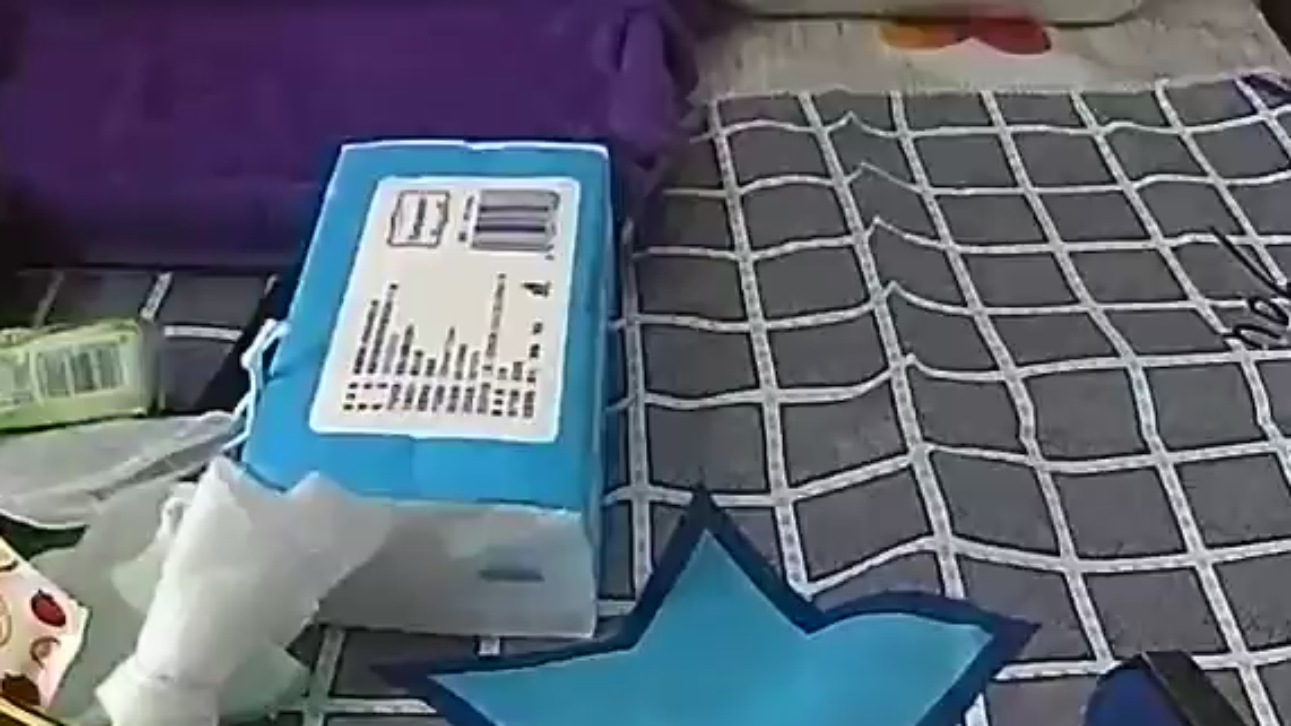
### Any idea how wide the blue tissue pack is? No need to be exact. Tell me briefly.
Maybe 93 millimeters.

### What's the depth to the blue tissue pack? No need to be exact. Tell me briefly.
The depth is 367 millimeters.

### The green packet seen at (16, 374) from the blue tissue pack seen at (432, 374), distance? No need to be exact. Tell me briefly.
About 133 millimeters, straight-line.

